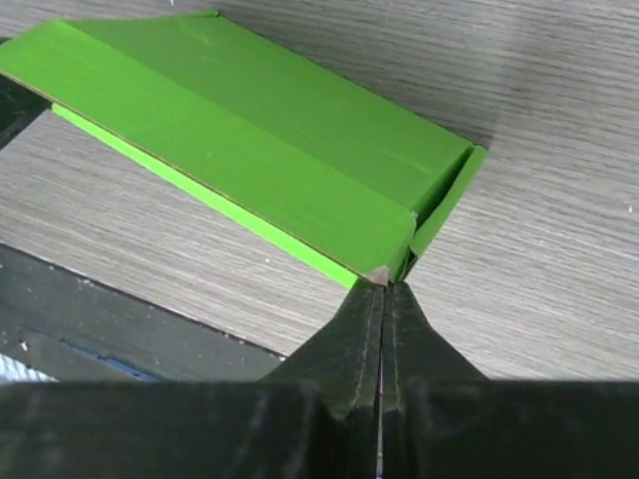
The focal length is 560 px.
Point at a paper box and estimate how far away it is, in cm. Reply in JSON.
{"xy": [348, 180], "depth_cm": 15.1}
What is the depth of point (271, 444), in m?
0.033
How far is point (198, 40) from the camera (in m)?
0.195
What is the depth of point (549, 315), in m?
0.232
